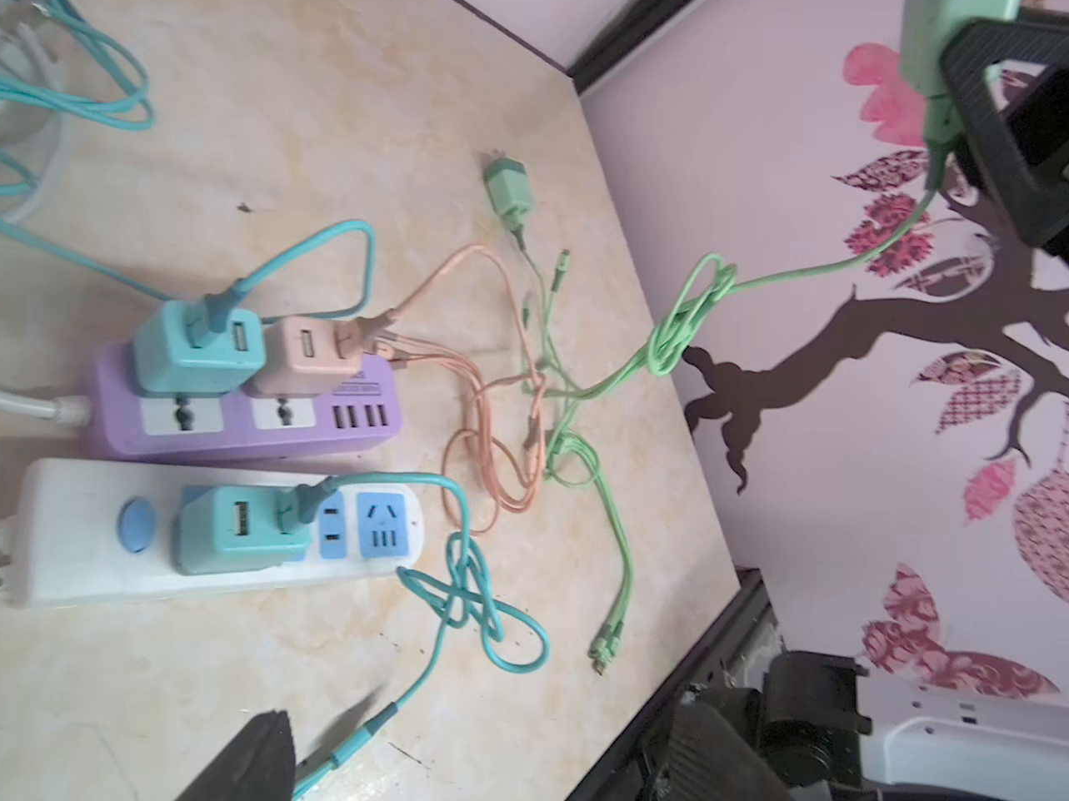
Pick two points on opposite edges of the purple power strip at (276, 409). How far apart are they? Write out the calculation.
Real span ≈ 15.9 cm
Edges: (90, 400), (401, 415)
Span in pixels = sqrt((401 - 90)^2 + (415 - 400)^2) = 311 px
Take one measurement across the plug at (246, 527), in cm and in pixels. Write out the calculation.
Real span ≈ 5.2 cm
Edges: (176, 532), (303, 523)
Span in pixels = sqrt((303 - 176)^2 + (532 - 523)^2) = 127 px
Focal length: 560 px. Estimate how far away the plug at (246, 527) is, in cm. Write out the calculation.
Distance = focal length * real span / span in pixels = 560 * 5.2 / 127 = 22.9 cm
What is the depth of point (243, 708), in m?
0.27
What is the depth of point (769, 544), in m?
0.77
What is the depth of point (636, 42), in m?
0.80
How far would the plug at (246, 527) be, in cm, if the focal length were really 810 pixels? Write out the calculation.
Distance = focal length * real span / span in pixels = 810 * 5.2 / 127 = 33.2 cm
